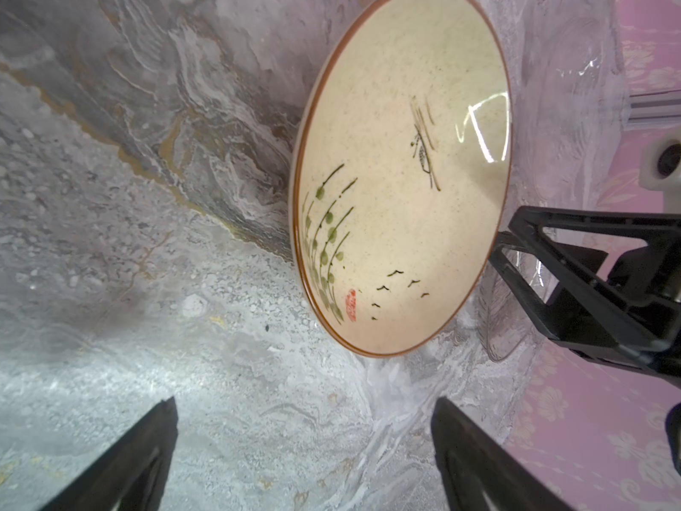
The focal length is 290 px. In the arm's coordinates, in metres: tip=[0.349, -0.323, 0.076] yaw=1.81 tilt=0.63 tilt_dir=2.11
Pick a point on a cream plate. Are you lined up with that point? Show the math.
Cream plate: pixel (399, 176)
Where the gripper would land, going straight down: (233, 328)
Offset right in the image ≈ 0.114 m
Offset up in the image ≈ 0.066 m
Image right, in the arm's axes = (cos(yaw), sin(yaw)) = (cos(1.81), sin(1.81)) = (-0.237, 0.972)
Image up, in the arm's axes = (-sin(yaw), cos(yaw)) = (-0.972, -0.237)
Move = offset right × image right + offset up × image up = 0.114 × (-0.237, 0.972) + 0.066 × (-0.972, -0.237) = (-0.091, 0.095) m
New position = tip + move = (0.349, -0.323) + (-0.091, 0.095) = (0.258, -0.228) m
Distance to move = √((-0.091)² + 0.095²) = 0.132 m
Lined up (within 0.02 m)? 0.132 ≥ 0.02, so no
